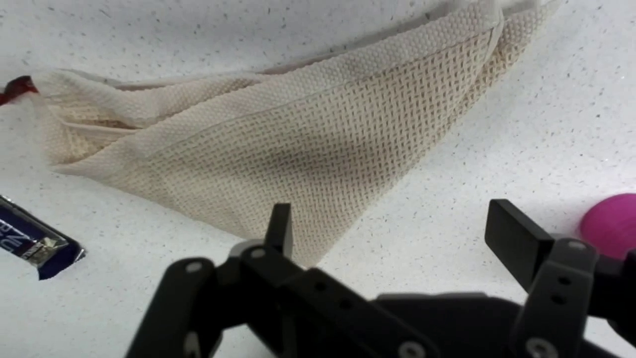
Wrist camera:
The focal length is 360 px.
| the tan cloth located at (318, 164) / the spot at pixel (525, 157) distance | 158 millimeters |
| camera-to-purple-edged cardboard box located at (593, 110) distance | no purple-edged cardboard box in this image |
